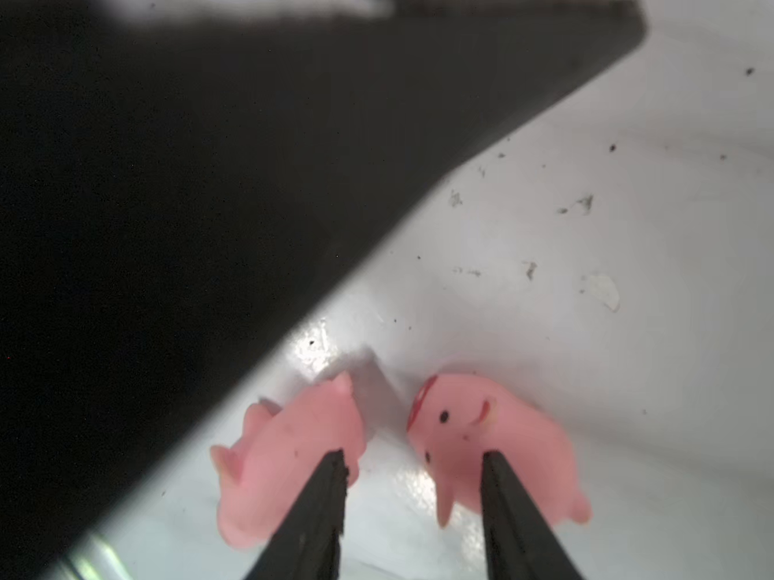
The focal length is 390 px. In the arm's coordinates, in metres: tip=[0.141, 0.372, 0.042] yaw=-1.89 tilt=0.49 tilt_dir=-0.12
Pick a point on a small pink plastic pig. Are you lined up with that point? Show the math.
Small pink plastic pig: pixel (263, 469)
Spot straight below the gripper: (410, 448)
Error right in the image: about -0.036 m
Error up in the image: about -0.001 m
Image right, in the arm's axes = (cos(yaw), sin(yaw)) = (cos(-1.89), sin(-1.89)) = (-0.314, -0.949)
Image up, in the arm's axes = (-sin(yaw), cos(yaw)) = (0.949, -0.314)
Move = error right * image right + error up * image up = -0.036 * (-0.314, -0.949) + (-0.001) * (0.949, -0.314) = (0.010, 0.034) m
New position = tip + move = (0.141, 0.372) + (0.010, 0.034) = (0.151, 0.406) m
Distance to move = sqrt(0.010^2 + 0.034^2) = 0.035 m
Lined up (within 0.02 m)? 0.035 >= 0.02, so no
